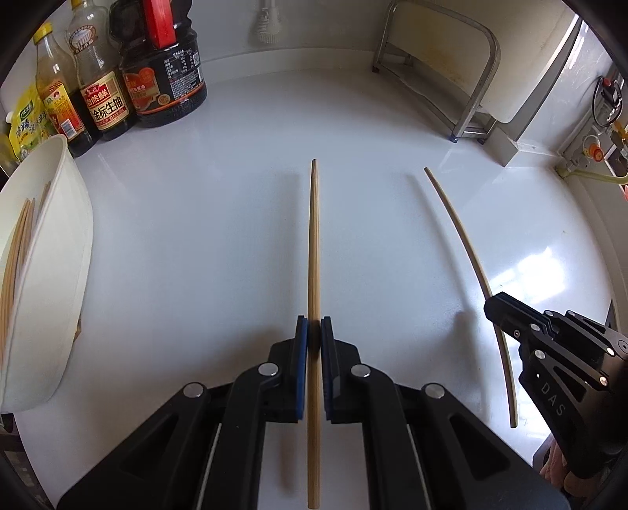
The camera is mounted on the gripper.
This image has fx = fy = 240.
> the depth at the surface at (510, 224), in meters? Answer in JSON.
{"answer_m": 0.194}
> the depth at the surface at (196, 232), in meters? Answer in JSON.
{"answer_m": 0.160}
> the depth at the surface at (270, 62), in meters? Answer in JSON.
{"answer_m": 0.264}
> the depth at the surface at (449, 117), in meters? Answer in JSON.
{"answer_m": 0.228}
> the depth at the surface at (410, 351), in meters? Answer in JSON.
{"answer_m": 0.139}
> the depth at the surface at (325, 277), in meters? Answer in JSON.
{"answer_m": 0.155}
